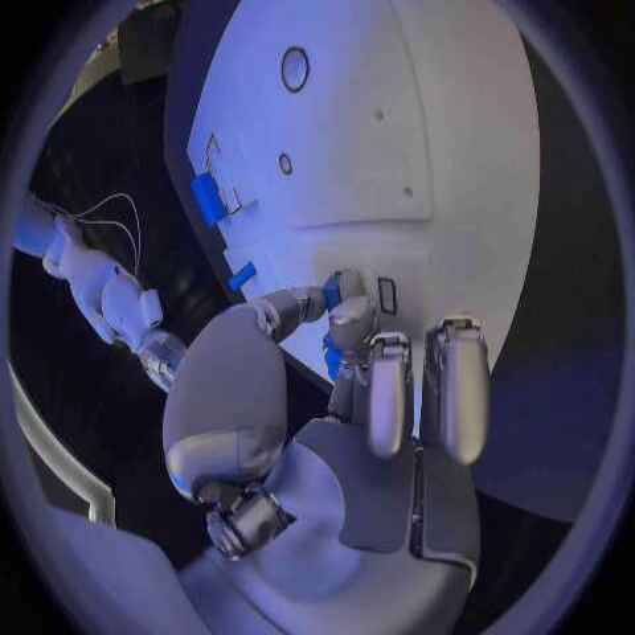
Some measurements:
**depth check: the point at [389, 221] vs the point at [225, 248], which is farther**
the point at [225, 248]

**How far into the scene is the point at [302, 196], counting from the camera? Report lengths in mm.**
approximately 113 millimetres

**Tell me the distance from the viewpoint to the point at [461, 253]. Report lengths in mm.**
approximately 70 millimetres

**Say which is more distant from the camera: the point at [420, 318] or the point at [203, 150].**
the point at [203, 150]

